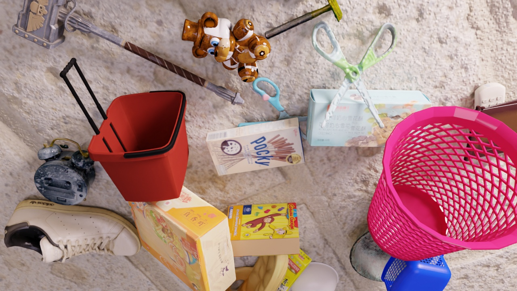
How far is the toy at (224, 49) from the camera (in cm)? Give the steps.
Edge pixels: (185, 20), (263, 59)
Actual span parallel to the image plane ≈ 11.9 cm
Apparent span = sqrt((263 - 185)^2 + (59 - 20)^2) = 87 px
Focal length ≈ 370 px
Distance from the camera = focal length * actual span / apparent span = 370 * 11.9 / 87 = 50.6 cm
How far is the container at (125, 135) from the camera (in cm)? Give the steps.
Edge pixels: (72, 58), (177, 197)
Actual span parallel to the image plane ≈ 24.8 cm
Apparent span = sqrt((177 - 72)^2 + (197 - 58)^2) = 174 px
Distance from the camera = focal length * actual span / apparent span = 370 * 24.8 / 174 = 52.7 cm
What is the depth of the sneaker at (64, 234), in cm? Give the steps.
Edge pixels: (6, 225), (141, 245)
Actual span parallel to the image plane ≈ 25.2 cm
Apparent span = sqrt((141 - 6)^2 + (245 - 225)^2) = 136 px
Distance from the camera = focal length * actual span / apparent span = 370 * 25.2 / 136 = 68.6 cm
